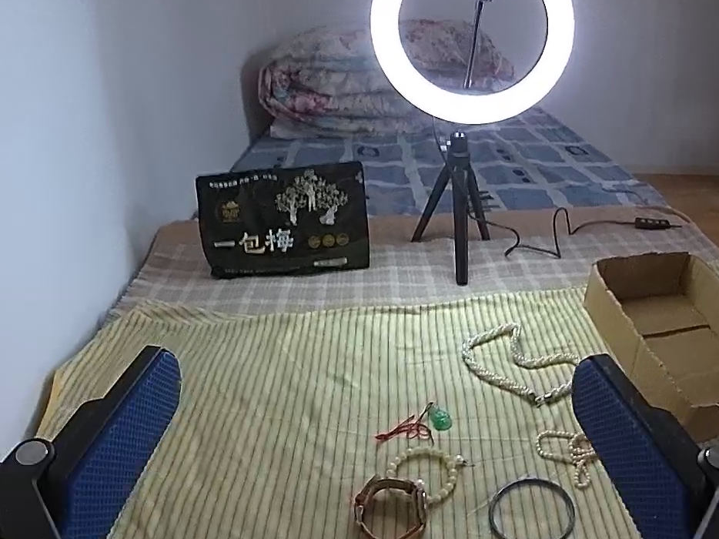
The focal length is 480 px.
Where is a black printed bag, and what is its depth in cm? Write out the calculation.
Pixel: (286, 220)
Opposite edges: (199, 227), (367, 214)
Apparent size = √((367 − 199)² + (227 − 214)²) = 169 px
Physical size ≈ 23.9 cm
Depth = focal length × physical size / apparent size = 480 × 23.9 / 169 = 67.9 cm
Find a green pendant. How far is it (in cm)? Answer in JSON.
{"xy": [443, 420], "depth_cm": 41.5}
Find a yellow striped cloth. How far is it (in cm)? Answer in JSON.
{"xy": [246, 426], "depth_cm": 40.9}
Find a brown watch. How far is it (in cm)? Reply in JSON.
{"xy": [392, 512], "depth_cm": 32.9}
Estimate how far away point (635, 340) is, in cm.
41.1
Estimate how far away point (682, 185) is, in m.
1.800
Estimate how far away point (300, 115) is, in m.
1.342
